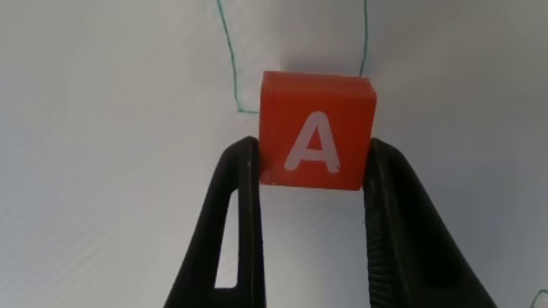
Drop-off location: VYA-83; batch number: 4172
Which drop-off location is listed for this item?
The drop-off location is VYA-83.
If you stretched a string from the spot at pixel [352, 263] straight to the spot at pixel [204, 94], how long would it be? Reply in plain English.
3.8 inches or so.
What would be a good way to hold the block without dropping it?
Grip it evenly on two opposite sides, firmly enough that it doesn't slip.
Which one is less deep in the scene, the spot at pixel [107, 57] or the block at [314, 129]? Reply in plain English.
The nearer one is the block at [314, 129].
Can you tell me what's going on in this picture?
A black two-fingered gripper is holding a lettered block above a pale surface with thin green lines drawn on it.
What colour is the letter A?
White
